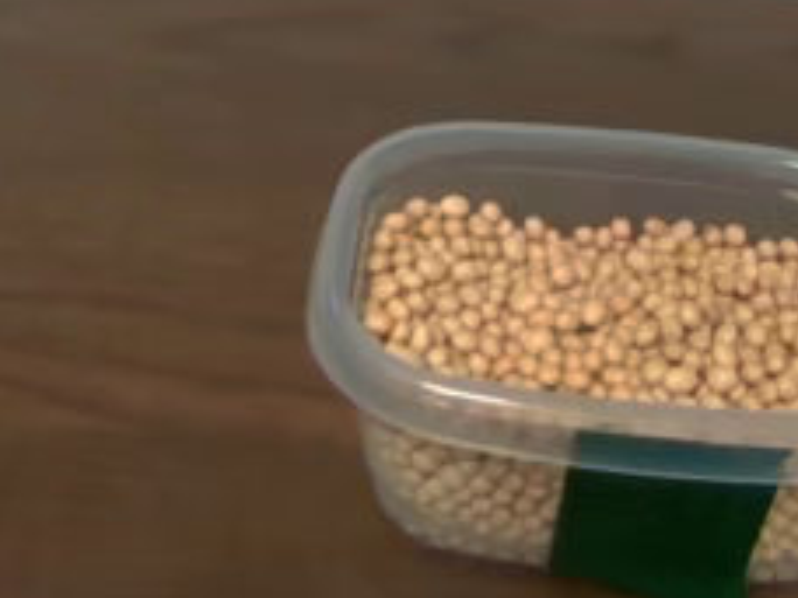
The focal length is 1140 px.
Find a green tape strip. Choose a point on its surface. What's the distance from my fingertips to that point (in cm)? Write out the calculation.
Where the fingertips would meet: at (399, 554), depth ≈ 9.5 cm
Green tape strip: at (659, 533), depth ≈ 26.8 cm
Forward = object depth − fingertip depth = 26.8 − 9.5 = 17.3 cm
Right of the fingertips ≈ 6.1 cm
Down from the fingertips ≈ 5.9 cm
Total distance = √(forward² + right² + down²) = √(17.3² + 6.1² + 5.9²) = 19.3 cm
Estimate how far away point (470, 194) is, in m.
0.33
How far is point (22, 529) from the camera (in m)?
0.30
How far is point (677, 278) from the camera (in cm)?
31.6
